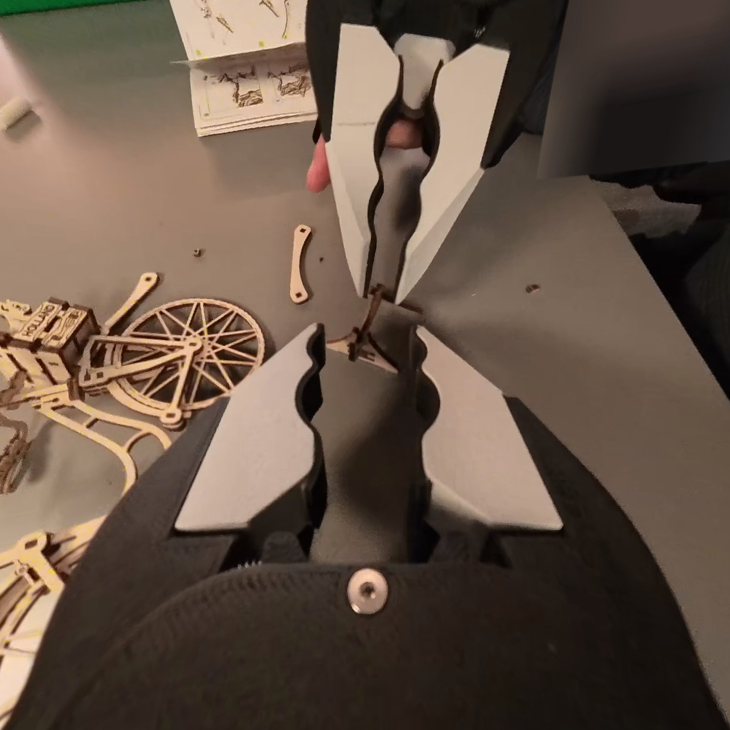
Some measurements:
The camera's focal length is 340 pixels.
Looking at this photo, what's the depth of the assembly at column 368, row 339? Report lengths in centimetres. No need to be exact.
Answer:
~17 centimetres
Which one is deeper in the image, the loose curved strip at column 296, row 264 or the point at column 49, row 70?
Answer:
the point at column 49, row 70
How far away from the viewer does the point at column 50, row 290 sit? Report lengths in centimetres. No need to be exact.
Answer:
~19 centimetres
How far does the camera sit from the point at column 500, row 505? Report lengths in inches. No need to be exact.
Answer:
~3 inches
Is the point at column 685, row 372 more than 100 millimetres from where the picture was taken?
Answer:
yes
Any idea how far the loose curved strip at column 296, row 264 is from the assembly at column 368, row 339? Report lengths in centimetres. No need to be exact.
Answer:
~7 centimetres
